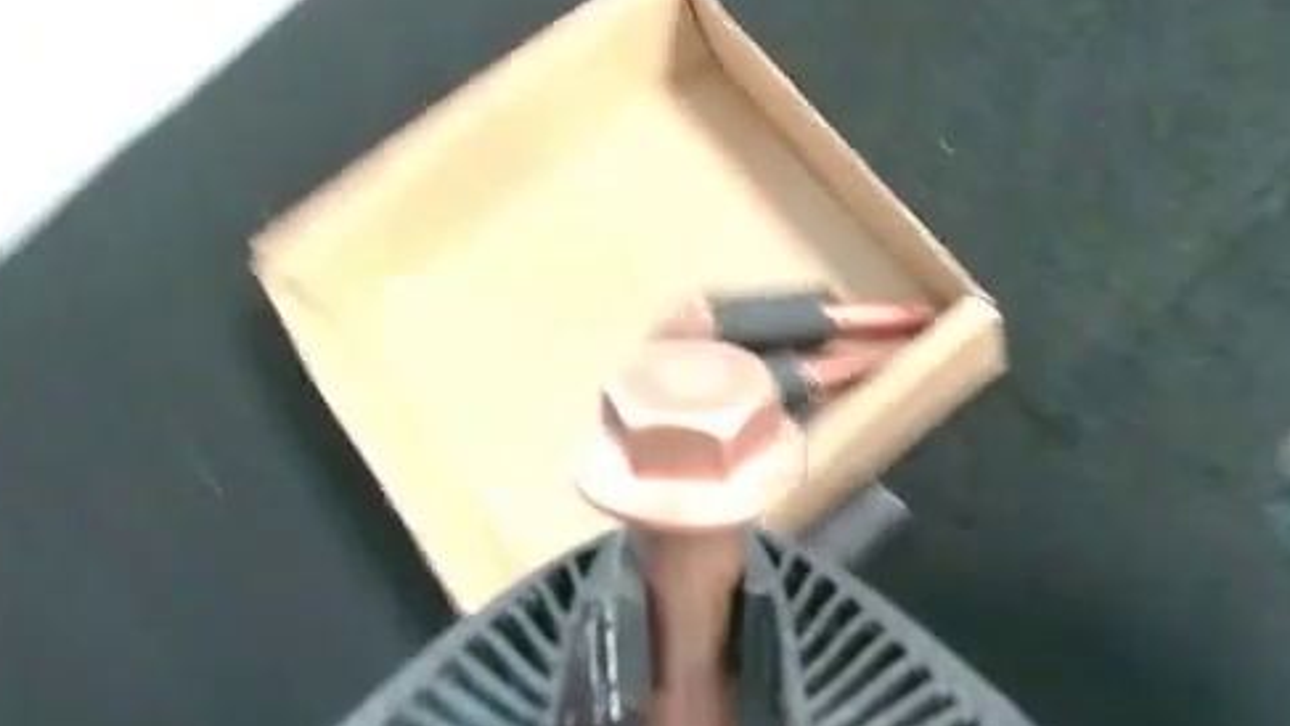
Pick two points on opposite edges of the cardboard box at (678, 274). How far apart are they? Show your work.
Actual size ≈ 16.7 cm
Edge pixels: (382, 486), (853, 151)
Size in the image = √((853 - 382)² + (486 - 151)²) = 578 px
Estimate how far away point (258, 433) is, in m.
0.41
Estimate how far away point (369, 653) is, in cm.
36.1
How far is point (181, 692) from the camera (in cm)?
37.2
